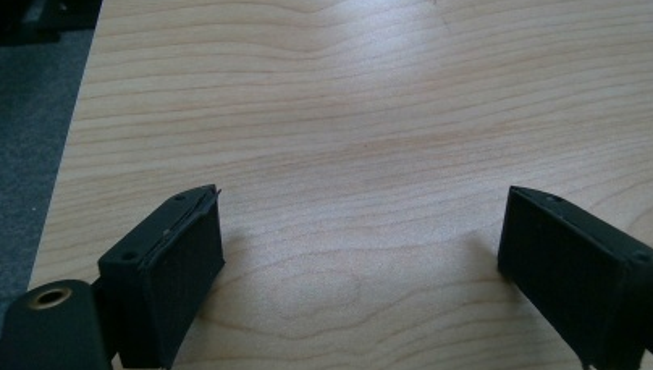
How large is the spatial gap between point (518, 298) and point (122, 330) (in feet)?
0.319

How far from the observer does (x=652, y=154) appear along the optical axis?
0.120 meters

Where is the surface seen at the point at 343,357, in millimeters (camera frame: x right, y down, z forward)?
(4, 45, 91)

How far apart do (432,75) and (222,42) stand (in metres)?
0.087

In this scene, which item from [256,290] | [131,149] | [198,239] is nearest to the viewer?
[198,239]

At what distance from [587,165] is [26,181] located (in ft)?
3.476

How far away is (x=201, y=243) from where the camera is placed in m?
0.079

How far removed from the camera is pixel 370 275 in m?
0.101

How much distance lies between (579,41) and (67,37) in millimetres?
1322

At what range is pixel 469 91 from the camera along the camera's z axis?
0.134m

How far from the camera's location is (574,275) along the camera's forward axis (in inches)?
2.63

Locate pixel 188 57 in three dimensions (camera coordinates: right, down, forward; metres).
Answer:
(-0.056, -0.052, 0.143)

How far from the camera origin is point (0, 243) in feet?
2.467

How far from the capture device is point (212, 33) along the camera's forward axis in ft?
0.491

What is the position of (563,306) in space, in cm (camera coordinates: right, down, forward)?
(4.8, 2.5, 7.0)

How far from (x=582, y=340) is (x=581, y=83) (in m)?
0.111

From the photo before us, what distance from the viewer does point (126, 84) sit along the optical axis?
0.136 m

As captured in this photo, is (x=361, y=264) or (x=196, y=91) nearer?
(x=361, y=264)

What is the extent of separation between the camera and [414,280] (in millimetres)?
100

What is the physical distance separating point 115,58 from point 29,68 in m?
1.171

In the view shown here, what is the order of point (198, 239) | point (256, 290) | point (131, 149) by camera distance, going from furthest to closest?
point (131, 149) → point (256, 290) → point (198, 239)

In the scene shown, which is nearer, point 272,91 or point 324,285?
point 324,285

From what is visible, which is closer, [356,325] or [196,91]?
[356,325]
